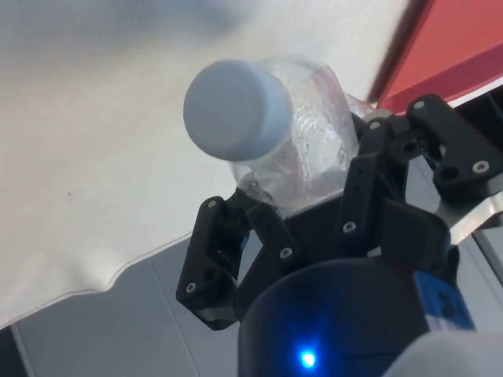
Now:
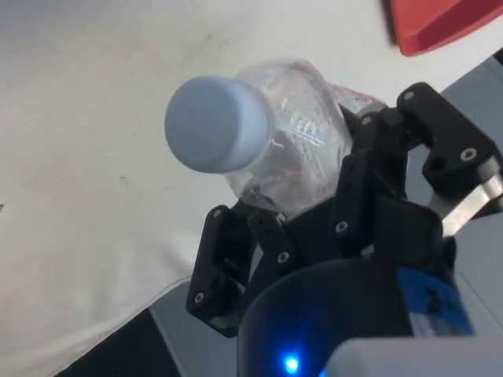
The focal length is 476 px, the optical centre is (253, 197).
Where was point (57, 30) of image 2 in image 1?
[88, 33]
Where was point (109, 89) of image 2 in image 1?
[108, 104]
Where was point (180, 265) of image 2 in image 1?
[81, 279]
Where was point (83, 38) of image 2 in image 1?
[111, 47]
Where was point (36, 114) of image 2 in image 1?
[12, 120]
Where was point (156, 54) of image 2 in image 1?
[175, 78]
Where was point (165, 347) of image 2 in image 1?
[15, 346]
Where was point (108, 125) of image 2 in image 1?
[85, 140]
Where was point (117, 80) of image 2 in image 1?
[121, 97]
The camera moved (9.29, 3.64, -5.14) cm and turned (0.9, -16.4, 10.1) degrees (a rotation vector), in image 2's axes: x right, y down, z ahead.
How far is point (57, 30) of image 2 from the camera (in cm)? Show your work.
Same point in image 1: (88, 33)
Lens distortion: small
With the camera's turn undone = (88, 33) rotated by (-0.9, 16.4, -10.1) degrees = (207, 69)
Shift in x = 207 - 57 = 150 px
Pixels from centre = 207 - 253 = -46 px
Depth = (focal length * move right - pixels from centre * move ahead) / shift = (476 * 9.29 - (-46) * (-5.14)) / 150 = (4422.04 - 236.44) / 150 = 4185.6 / 150 = 27.9 cm
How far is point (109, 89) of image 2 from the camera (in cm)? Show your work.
Same point in image 1: (108, 104)
Lens distortion: small
With the camera's turn undone = (108, 104) rotated by (-0.9, 16.4, -10.1) degrees = (235, 130)
Shift in x = 235 - 109 = 126 px
Pixels from centre = 235 - 253 = -18 px
Depth = (focal length * move right - pixels from centre * move ahead) / shift = (476 * 9.29 - (-18) * (-5.14)) / 126 = (4422.04 - 92.52) / 126 = 4329.52 / 126 = 34.4 cm
